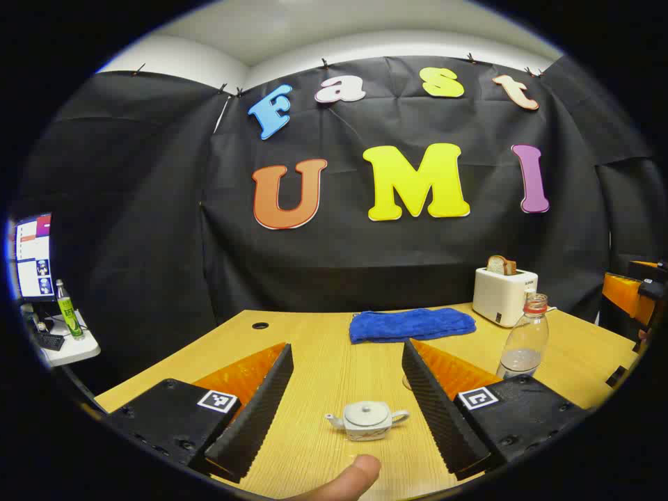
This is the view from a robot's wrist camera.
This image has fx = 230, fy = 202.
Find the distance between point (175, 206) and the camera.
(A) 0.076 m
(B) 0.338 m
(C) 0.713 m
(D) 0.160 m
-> C
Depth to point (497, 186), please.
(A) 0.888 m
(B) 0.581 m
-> B
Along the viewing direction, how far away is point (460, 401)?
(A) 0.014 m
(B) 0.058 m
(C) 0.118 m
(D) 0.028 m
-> B
